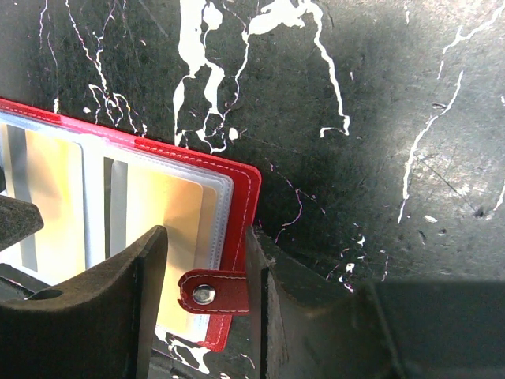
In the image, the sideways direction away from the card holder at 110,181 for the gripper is right.
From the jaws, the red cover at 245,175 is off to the right as seen in the photo.
